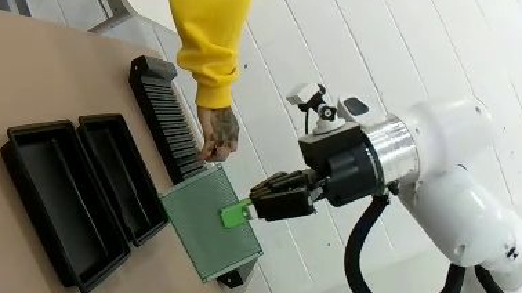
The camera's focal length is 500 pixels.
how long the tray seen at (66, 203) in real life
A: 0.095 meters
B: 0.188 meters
B
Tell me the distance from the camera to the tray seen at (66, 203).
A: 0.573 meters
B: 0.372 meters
A
